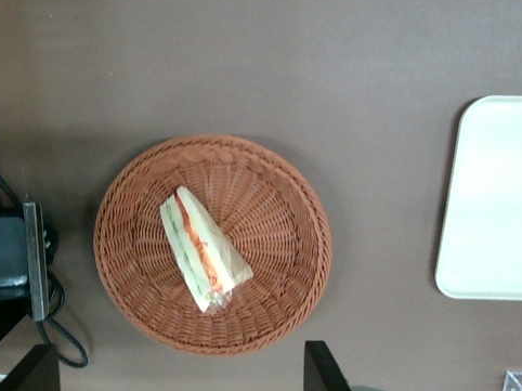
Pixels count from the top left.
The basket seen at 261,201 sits fifty-three centimetres from the camera.
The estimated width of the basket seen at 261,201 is twenty-nine centimetres.
